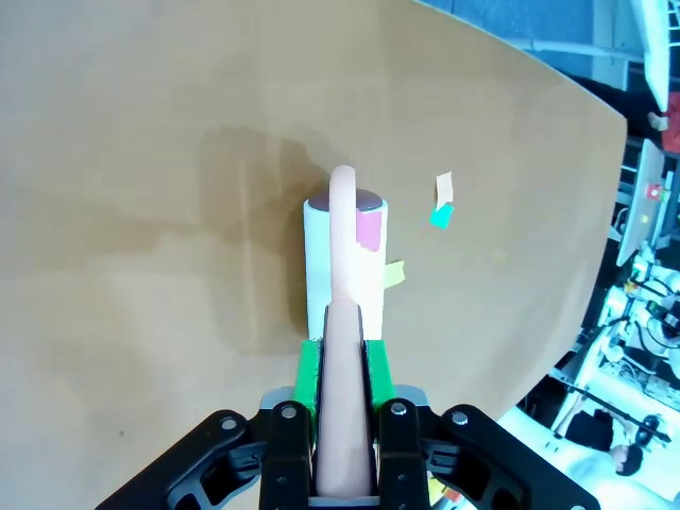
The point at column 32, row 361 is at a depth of 140 mm.
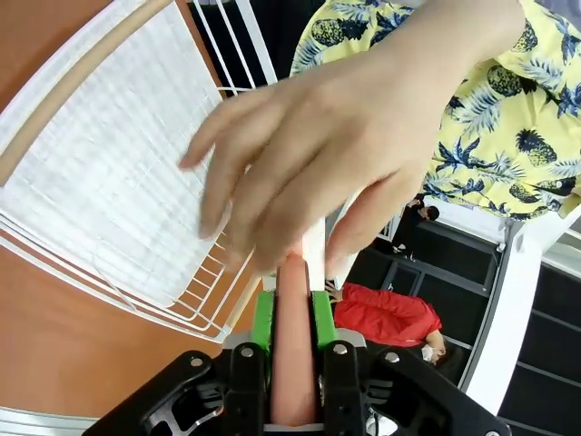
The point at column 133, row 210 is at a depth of 421 mm.
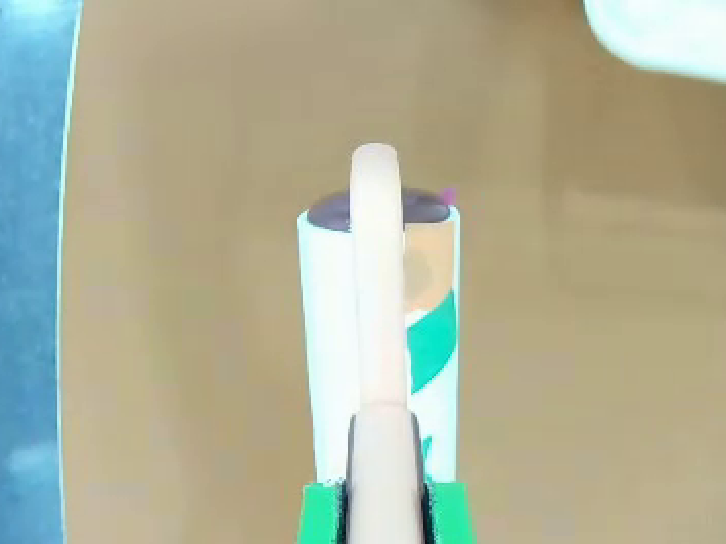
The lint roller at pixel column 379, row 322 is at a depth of 159 mm.
